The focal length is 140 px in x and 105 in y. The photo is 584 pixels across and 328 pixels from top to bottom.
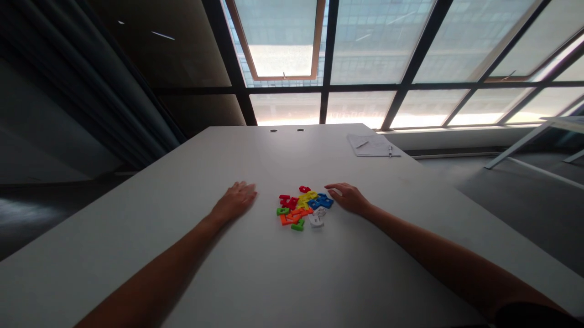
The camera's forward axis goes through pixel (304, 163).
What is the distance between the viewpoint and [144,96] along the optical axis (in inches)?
48.89

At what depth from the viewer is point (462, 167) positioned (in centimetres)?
176.7

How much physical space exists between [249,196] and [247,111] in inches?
57.22

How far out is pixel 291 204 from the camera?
1.438 ft

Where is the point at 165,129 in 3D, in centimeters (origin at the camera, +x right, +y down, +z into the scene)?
(-142.3, -46.9, 146.5)

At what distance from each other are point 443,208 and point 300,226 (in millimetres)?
438

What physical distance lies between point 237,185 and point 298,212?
24.4 centimetres

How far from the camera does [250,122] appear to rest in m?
1.658

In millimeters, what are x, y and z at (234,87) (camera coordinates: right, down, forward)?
(-646, -957, 1339)

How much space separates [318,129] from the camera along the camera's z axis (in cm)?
104.3

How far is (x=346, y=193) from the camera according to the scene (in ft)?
1.336

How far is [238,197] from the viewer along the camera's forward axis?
16.91 inches

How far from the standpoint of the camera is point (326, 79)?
4.397 feet

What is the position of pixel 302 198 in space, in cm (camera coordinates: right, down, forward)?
(-0.3, 14.9, 45.6)

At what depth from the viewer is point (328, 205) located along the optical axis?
43.3 cm
